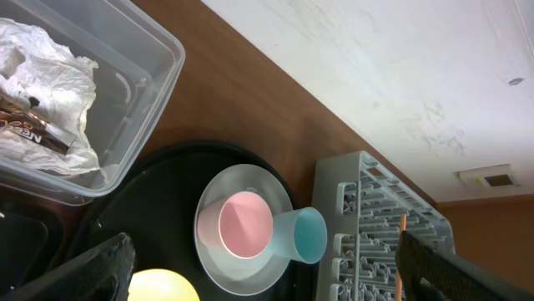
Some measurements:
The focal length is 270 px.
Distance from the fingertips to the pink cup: 24.7 cm.
